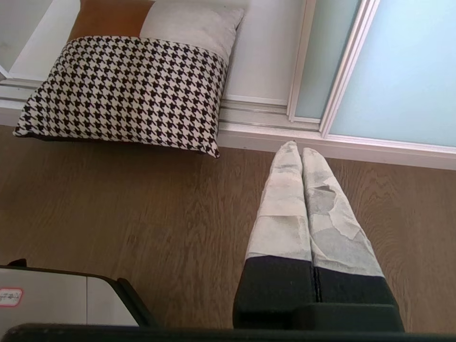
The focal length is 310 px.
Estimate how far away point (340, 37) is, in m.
0.52
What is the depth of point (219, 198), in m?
0.74
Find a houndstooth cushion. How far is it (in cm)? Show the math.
Location: (130, 89)
Edges: (43, 83), (219, 101)
Apparent size = sqrt((219 - 43)^2 + (101 - 83)^2) = 177 px
Actual size ≈ 36.2 cm
Distance = focal length * actual size / apparent size = 310 * 36.2 / 177 = 63.4 cm
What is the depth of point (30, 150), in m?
0.74
